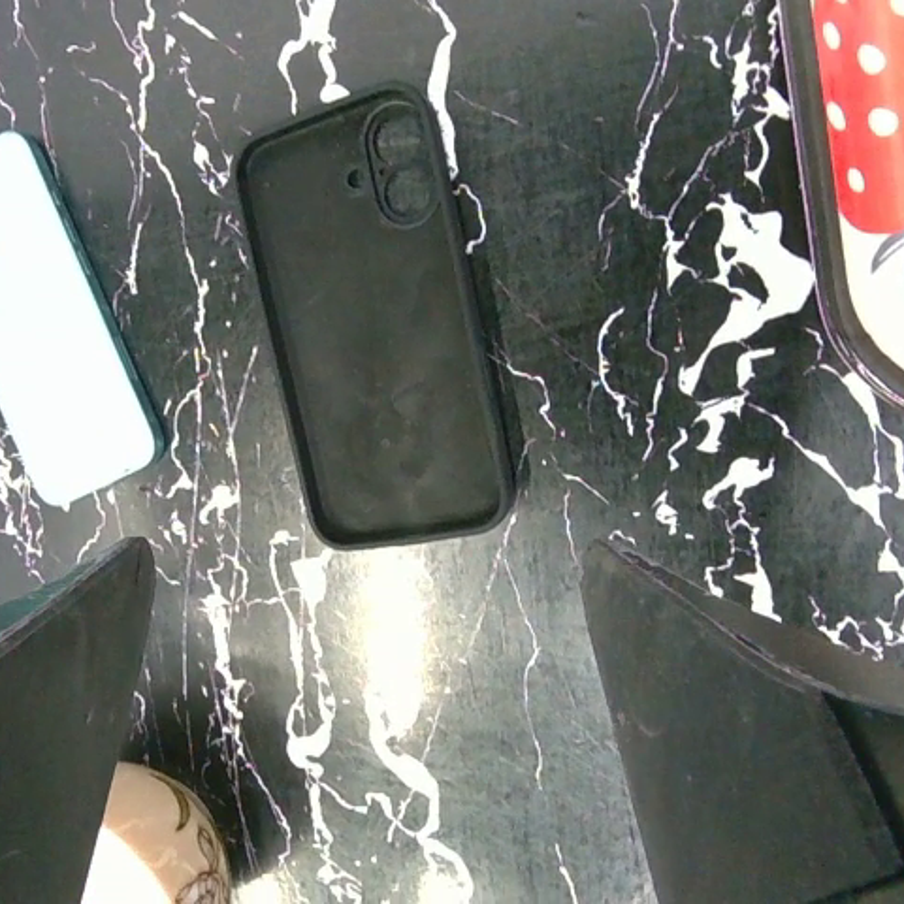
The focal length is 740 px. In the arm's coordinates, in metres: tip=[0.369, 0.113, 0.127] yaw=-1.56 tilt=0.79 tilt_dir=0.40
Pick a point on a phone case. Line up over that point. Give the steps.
Phone case: at (349, 198)
Spot straight below the gripper: (491, 467)
Offset right in the picture ≈ -0.051 m
Offset up in the picture ≈ 0.093 m
Picture right, in the arm's axes = (cos(yaw), sin(yaw)) = (cos(-1.56), sin(-1.56)) = (0.011, -1.000)
Picture up, in the arm's axes = (-sin(yaw), cos(yaw)) = (1.000, 0.011)
Move = offset right × picture right + offset up × picture up = -0.051 × (0.011, -1.000) + 0.093 × (1.000, 0.011) = (0.092, 0.052) m
Target = tip + move = (0.369, 0.113) + (0.092, 0.052) = (0.461, 0.165) m
Distance to move = √(0.092² + 0.052²) = 0.106 m
Lined up before the move (within 0.02 m)? 0.106 ≥ 0.02, so no
